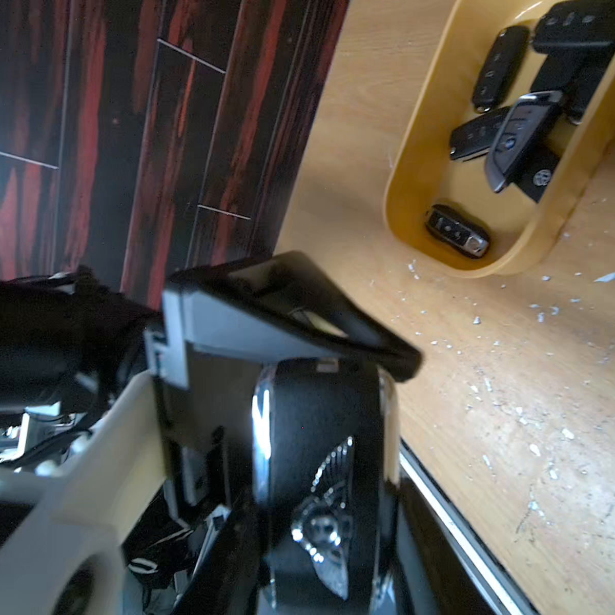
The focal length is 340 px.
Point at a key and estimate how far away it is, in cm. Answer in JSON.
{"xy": [536, 109], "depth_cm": 28.2}
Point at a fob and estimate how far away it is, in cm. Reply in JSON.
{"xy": [447, 223], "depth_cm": 35.0}
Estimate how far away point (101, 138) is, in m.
0.57
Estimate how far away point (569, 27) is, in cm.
26.3
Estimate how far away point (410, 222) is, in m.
0.38
